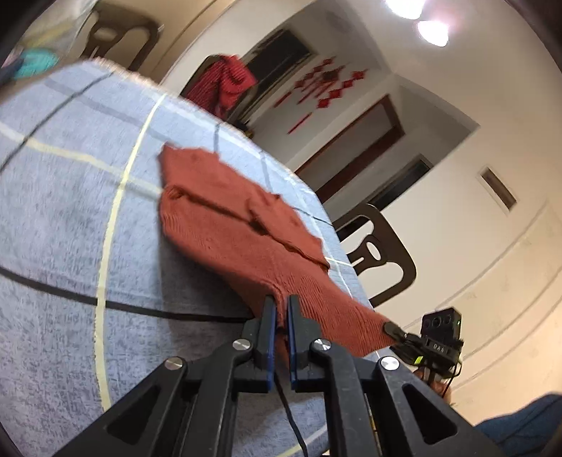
Can you tell if the point at (337, 204) is closer to the camera than the point at (99, 228)? Format: JSON
=> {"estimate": false}
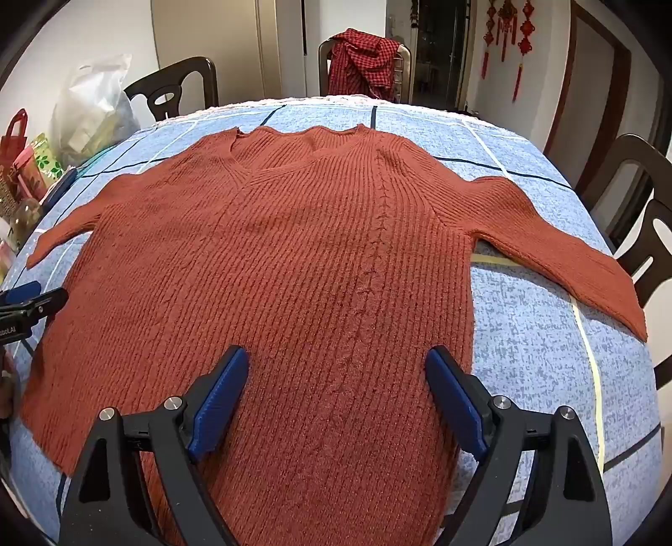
Can you tell if the point at (240, 92) is closer to the camera than the point at (302, 120)? Format: JSON
=> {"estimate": false}
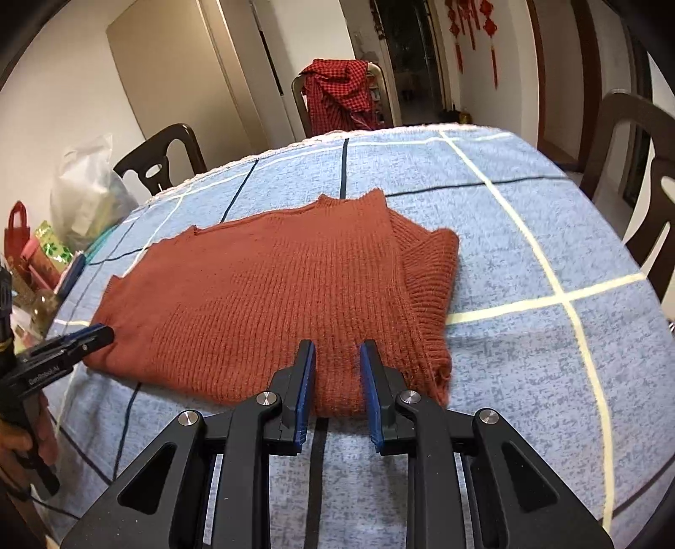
Can you tell if the point at (454, 314) is closer to the camera than the point at (463, 85)? Format: JSON
=> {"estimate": true}
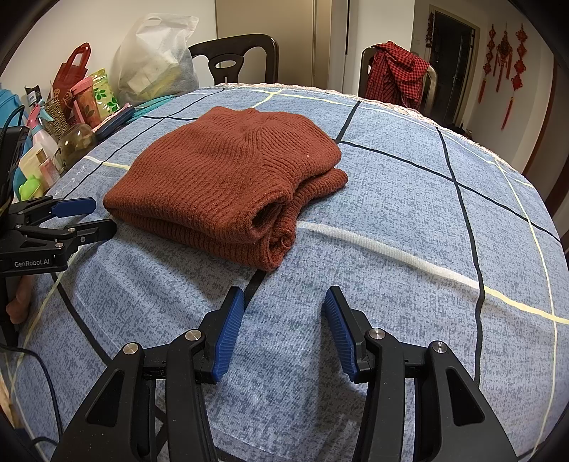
Can you tell if the point at (209, 323) is closer to the camera than the point at (195, 209)? Format: JSON
=> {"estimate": true}
